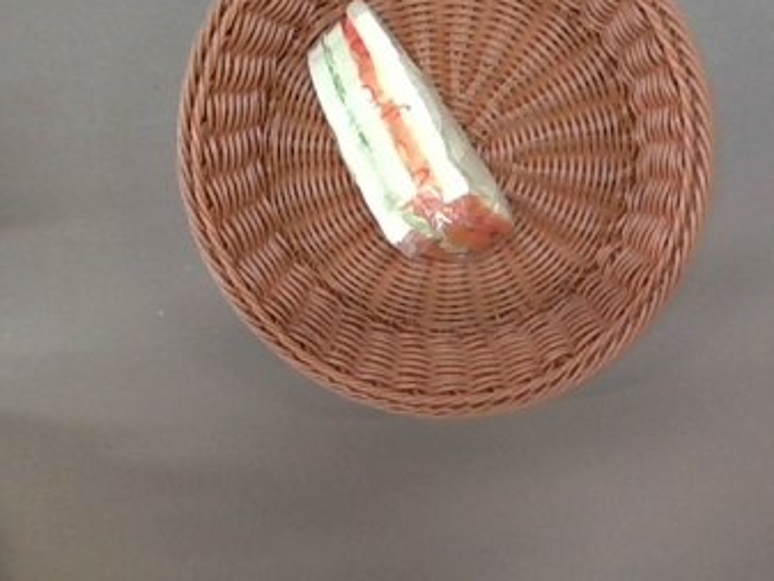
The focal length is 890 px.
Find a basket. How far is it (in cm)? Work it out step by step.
Pixel: (554, 44)
Endpoints: (180, 141), (710, 141)
Apparent size = 710 − 180 = 530 px
True size ≈ 28.8 cm
Depth = focal length × true size ÷ apparent size = 890 × 28.8 ÷ 530 = 48.4 cm
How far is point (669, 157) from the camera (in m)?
0.496
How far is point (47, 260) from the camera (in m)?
0.563
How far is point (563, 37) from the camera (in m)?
0.504
